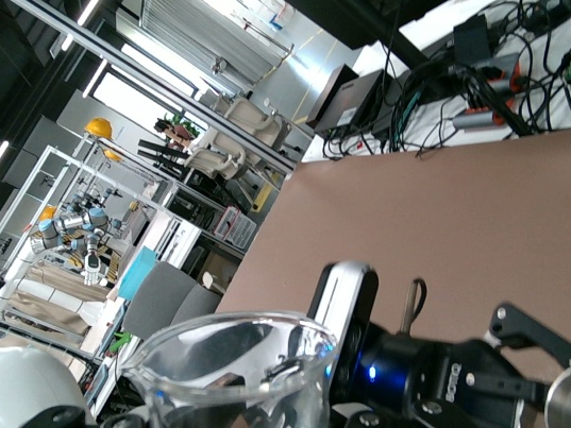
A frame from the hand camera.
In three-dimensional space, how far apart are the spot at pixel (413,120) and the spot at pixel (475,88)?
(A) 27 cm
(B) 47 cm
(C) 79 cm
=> (A)
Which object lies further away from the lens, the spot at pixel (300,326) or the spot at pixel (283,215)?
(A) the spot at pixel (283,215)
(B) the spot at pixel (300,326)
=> (A)
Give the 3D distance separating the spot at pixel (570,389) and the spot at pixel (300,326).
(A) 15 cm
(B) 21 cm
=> (A)
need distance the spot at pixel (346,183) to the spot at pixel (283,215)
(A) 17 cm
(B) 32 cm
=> (B)
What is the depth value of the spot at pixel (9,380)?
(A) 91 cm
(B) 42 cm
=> (B)
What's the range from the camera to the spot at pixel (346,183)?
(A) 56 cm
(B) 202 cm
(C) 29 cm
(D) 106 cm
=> (D)
